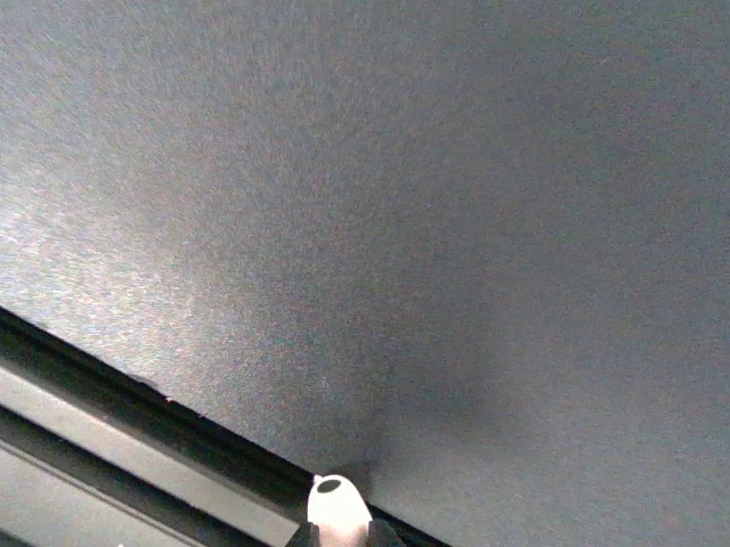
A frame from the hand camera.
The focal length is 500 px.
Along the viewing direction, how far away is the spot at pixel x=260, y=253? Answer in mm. Estimated at 111 mm.
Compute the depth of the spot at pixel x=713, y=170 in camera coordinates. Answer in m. Somewhere near 0.119 m.
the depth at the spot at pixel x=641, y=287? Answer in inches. About 4.8 in from the camera.
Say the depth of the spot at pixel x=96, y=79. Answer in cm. Somewhere near 10.3 cm.
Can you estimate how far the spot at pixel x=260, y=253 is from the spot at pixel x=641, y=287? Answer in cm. Roughly 9.0 cm.
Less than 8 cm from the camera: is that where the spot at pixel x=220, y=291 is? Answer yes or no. No.
